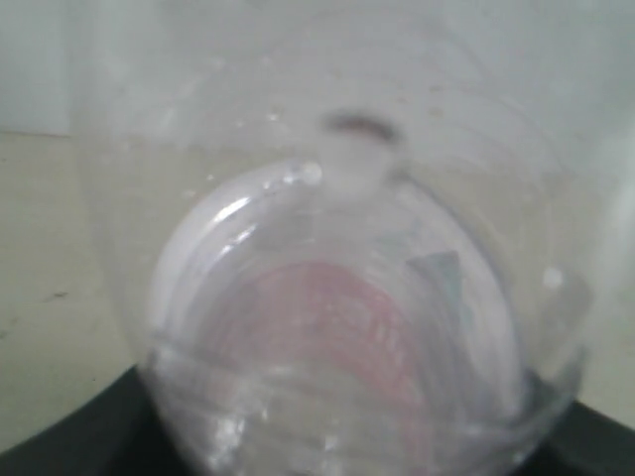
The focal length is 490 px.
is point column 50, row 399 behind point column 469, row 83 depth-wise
no
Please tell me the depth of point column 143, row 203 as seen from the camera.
around 11.5 in
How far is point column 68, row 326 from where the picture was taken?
around 9.2 in
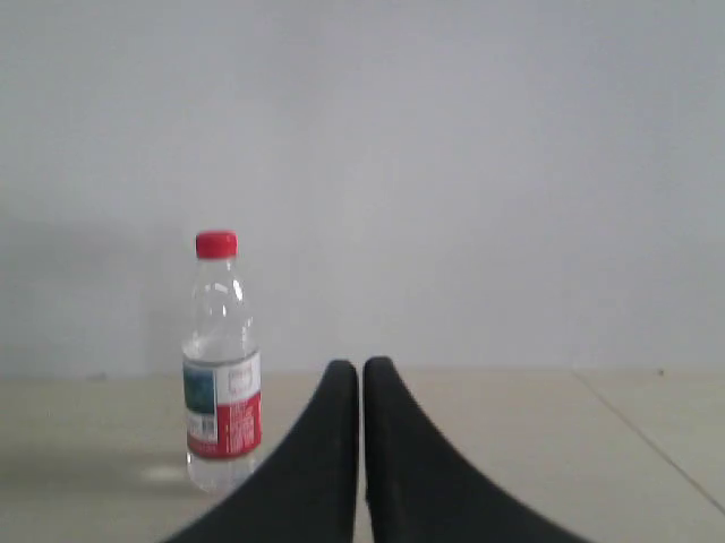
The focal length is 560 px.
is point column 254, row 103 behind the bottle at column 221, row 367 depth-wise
yes
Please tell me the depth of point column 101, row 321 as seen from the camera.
around 25.0 in
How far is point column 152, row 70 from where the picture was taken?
around 22.0 in
